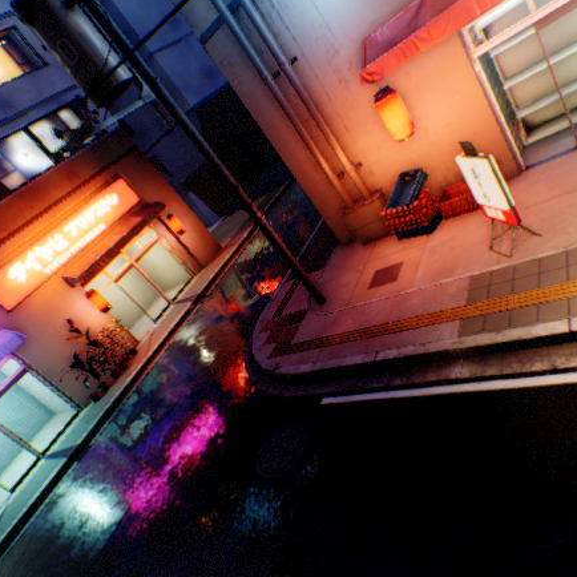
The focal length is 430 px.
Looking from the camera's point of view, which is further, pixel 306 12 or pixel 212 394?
pixel 212 394

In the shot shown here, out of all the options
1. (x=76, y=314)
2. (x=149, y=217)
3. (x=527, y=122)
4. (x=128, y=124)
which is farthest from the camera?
(x=128, y=124)

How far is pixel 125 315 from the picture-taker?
65.1 feet

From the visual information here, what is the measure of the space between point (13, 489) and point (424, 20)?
15.9 metres

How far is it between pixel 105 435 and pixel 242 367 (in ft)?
17.4

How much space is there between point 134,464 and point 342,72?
966cm

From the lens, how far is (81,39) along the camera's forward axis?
6.52 meters

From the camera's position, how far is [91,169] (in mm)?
16863

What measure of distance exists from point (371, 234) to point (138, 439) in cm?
777

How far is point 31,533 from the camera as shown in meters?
10.2

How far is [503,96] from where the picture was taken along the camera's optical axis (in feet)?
30.7

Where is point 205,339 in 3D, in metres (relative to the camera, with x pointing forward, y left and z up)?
(13.17, 2.60, -1.63)

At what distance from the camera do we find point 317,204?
36.0 ft

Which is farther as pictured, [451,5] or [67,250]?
[67,250]

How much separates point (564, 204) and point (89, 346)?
48.3 feet

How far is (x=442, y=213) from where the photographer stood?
908cm

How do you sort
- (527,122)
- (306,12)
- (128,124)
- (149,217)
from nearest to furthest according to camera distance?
(306,12)
(527,122)
(149,217)
(128,124)

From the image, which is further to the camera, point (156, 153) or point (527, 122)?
point (156, 153)

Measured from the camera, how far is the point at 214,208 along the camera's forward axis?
28007 mm

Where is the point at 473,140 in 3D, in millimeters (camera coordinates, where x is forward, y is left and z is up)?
(8579, -3629, 2877)

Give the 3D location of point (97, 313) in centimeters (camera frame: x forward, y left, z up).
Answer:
(1581, 717, -96)

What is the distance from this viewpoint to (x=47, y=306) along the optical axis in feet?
47.9

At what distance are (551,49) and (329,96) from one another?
441 cm
